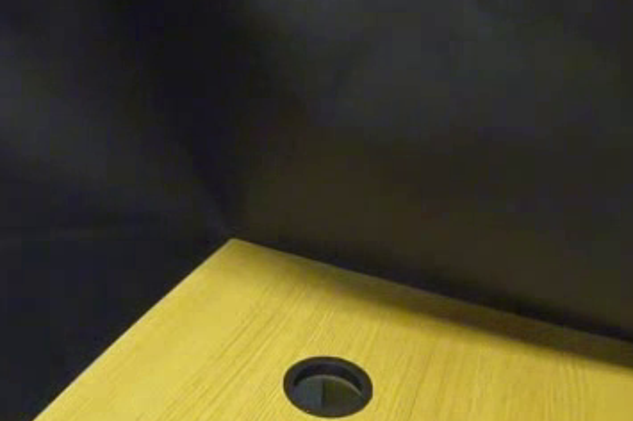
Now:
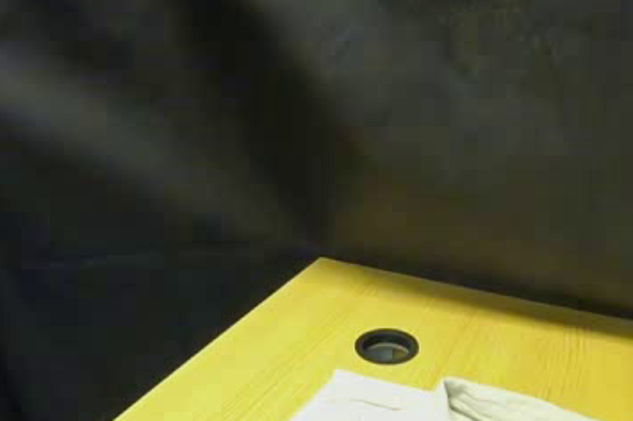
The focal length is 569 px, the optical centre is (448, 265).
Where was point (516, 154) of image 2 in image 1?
[541, 129]
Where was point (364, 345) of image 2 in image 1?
[296, 380]
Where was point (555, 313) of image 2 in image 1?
[544, 332]
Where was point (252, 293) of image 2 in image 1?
[144, 290]
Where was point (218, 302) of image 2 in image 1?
[100, 300]
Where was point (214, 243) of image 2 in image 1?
[94, 224]
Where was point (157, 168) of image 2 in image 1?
[20, 121]
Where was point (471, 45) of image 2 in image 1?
out of view
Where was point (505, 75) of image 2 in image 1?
[548, 14]
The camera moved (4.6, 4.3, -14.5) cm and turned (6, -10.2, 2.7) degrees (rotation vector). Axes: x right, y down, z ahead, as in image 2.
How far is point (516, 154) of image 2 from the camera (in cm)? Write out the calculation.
Same point in image 1: (541, 129)
Lens distortion: too large to triangulate
Depth: about 43.3 cm
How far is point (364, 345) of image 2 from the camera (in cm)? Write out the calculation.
Same point in image 1: (296, 380)
Lens distortion: too large to triangulate
Depth: about 47.6 cm
